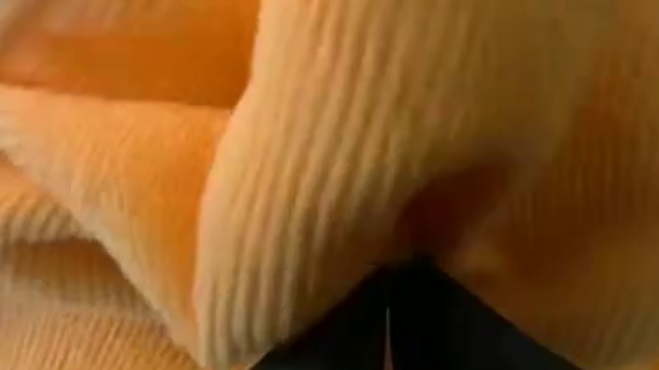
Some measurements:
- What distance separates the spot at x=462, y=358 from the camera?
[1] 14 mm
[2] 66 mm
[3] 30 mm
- [2]
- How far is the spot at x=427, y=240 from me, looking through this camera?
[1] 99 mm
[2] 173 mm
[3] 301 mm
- [1]
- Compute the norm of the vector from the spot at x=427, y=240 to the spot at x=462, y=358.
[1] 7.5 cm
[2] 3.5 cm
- [2]
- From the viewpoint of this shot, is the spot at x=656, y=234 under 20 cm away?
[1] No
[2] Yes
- [2]
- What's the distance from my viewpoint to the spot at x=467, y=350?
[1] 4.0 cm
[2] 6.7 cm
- [2]
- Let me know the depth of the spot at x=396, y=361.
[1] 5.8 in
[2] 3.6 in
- [2]
